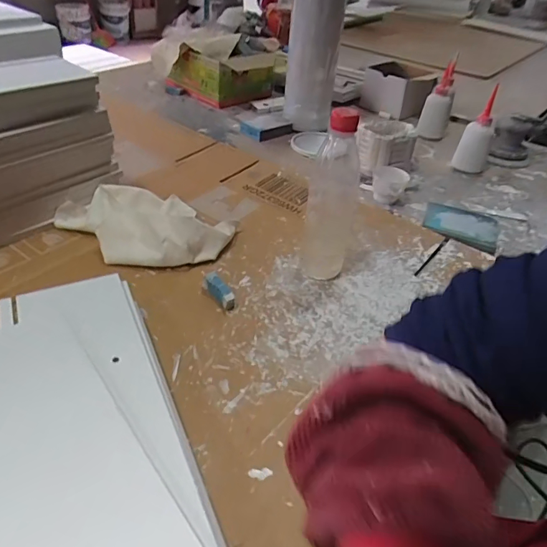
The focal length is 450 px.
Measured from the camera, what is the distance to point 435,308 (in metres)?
0.275

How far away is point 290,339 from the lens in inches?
20.80

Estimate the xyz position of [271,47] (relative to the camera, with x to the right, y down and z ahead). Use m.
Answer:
(-0.004, -0.572, 1.135)

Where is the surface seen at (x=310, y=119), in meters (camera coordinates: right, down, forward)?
(0.083, -0.346, 1.008)

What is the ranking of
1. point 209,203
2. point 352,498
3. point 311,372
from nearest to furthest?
point 352,498 < point 311,372 < point 209,203

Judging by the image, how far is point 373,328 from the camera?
1.822 feet

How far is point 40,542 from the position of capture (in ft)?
0.940

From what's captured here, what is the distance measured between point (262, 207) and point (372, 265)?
21.5 cm

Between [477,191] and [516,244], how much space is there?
0.188m

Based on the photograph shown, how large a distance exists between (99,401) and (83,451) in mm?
43

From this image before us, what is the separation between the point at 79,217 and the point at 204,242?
20.4cm

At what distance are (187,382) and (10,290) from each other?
0.259 metres

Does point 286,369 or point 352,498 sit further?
point 286,369

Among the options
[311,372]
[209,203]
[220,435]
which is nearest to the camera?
[220,435]

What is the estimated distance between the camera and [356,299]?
59.3 centimetres

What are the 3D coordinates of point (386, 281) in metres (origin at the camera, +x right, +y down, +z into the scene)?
(0.158, 0.012, 0.629)

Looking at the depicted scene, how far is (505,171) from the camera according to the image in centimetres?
95.5

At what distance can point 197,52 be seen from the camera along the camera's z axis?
104.5cm

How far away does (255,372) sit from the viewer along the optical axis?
19.16 inches

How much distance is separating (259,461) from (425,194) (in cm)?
63.2

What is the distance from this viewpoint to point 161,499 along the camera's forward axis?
316mm

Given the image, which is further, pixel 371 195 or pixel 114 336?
pixel 371 195

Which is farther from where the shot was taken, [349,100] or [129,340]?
[349,100]
